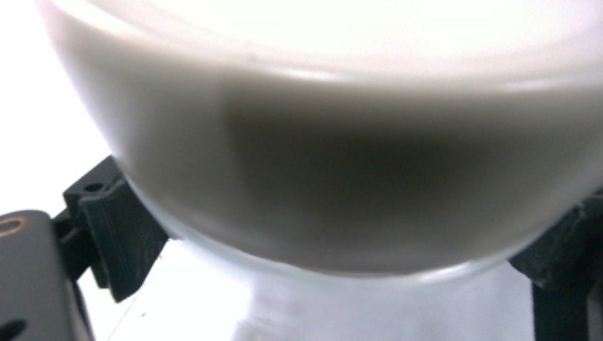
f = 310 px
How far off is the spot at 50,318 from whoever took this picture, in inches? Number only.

1.9

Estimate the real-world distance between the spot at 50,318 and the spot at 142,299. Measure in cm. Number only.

12.6

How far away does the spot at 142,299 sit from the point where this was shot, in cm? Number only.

15.9

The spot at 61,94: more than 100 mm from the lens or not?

Yes

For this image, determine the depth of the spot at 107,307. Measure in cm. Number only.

15.6

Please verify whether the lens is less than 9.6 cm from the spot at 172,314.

No

